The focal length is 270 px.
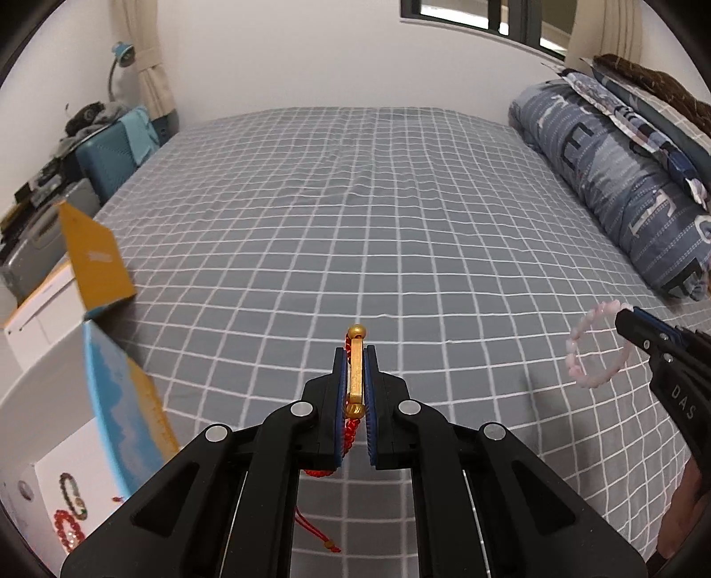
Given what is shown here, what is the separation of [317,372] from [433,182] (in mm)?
501

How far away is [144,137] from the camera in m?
0.716

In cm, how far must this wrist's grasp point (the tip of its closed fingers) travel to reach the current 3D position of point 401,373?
15.2

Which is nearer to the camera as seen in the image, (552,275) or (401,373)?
(401,373)

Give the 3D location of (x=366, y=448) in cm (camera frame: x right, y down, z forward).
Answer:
(1.1, 13.9, 21.4)

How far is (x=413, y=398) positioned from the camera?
0.247 meters

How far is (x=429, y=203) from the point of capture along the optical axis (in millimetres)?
514

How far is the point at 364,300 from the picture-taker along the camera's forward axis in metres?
0.337

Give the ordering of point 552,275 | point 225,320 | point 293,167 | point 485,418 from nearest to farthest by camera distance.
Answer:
point 485,418 < point 225,320 < point 552,275 < point 293,167

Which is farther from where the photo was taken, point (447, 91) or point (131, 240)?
point (447, 91)

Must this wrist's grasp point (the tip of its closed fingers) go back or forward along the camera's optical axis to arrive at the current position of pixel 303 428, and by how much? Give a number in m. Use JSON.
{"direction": "back", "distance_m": 0.061}

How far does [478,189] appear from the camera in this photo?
56.4cm

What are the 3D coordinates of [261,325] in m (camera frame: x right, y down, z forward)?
(-0.108, 0.039, 0.308)

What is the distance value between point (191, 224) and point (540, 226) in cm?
73.0

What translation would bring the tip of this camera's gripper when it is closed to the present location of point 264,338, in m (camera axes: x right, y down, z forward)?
(-0.101, 0.018, 0.165)

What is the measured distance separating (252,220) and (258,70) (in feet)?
2.588

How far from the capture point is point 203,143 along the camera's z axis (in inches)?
29.73

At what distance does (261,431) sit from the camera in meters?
0.064

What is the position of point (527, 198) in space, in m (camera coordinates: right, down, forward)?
(0.430, -0.230, 0.548)

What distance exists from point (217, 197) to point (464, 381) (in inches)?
23.65

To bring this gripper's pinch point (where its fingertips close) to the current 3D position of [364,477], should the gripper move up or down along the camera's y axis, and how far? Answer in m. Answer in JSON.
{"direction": "down", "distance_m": 0.125}

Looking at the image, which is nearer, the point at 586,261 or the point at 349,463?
the point at 349,463

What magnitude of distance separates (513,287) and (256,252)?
0.390 metres

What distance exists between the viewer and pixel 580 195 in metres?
0.564

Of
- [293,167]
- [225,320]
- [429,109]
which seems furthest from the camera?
[429,109]

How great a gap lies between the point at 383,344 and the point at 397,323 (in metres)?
0.034

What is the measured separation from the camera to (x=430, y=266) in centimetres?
38.2
